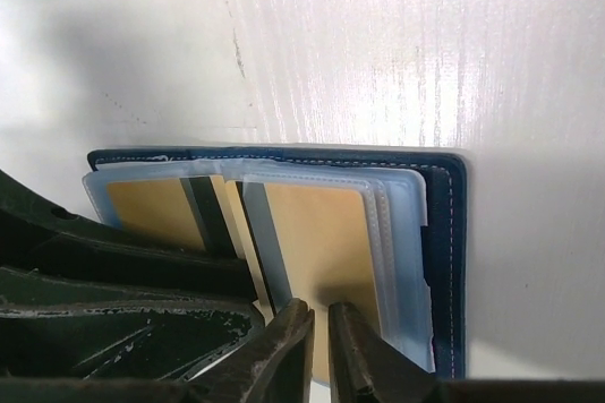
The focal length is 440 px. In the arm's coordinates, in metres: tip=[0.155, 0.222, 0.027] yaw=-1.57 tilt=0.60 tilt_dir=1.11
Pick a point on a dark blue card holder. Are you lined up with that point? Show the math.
Dark blue card holder: pixel (442, 169)
Spot straight below the gripper: (330, 300)
Gap right in the picture ≈ 0.029 m
Gap up in the picture ≈ 0.053 m
Picture right, in the arm's axes = (cos(yaw), sin(yaw)) = (cos(-1.57), sin(-1.57)) = (0.001, -1.000)
Picture up, in the arm's axes = (-sin(yaw), cos(yaw)) = (1.000, 0.001)
Move = gap right × picture right + gap up × picture up = 0.029 × (0.001, -1.000) + 0.053 × (1.000, 0.001) = (0.053, -0.029) m
New position = tip + move = (0.155, 0.222) + (0.053, -0.029) = (0.208, 0.193) m
Distance to move = √(0.053² + (-0.029)²) = 0.060 m
Lined up (within 0.02 m)? 0.060 ≥ 0.02, so no
